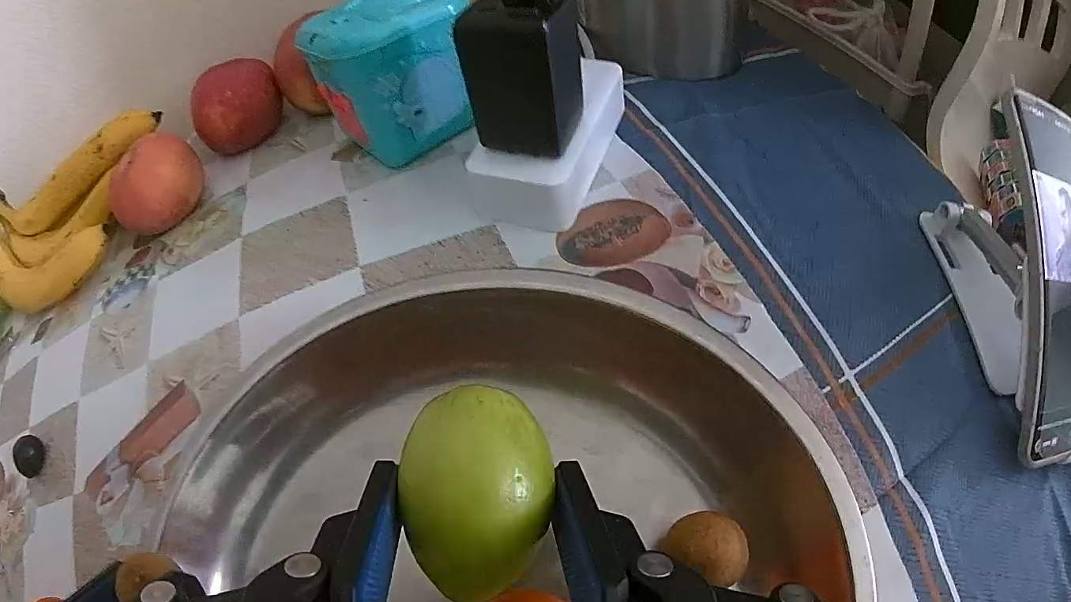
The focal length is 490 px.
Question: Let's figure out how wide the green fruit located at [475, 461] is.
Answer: The green fruit located at [475, 461]: about 3.5 centimetres.

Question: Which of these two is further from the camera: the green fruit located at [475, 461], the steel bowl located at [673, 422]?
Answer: That would be the steel bowl.

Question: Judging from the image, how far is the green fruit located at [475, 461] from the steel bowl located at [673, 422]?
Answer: I get 8.0 centimetres.

